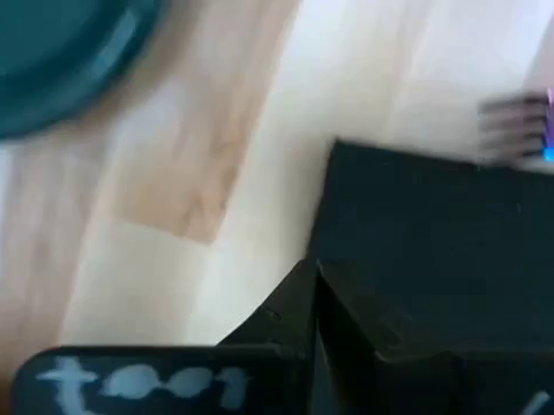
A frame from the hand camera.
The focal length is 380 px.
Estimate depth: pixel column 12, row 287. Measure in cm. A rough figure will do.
14
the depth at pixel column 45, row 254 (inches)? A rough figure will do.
5
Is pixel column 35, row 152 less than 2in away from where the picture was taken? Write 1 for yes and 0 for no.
0
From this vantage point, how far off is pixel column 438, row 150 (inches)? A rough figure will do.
6
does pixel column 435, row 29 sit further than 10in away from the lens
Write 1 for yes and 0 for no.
0
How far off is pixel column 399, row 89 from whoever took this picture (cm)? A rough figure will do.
14
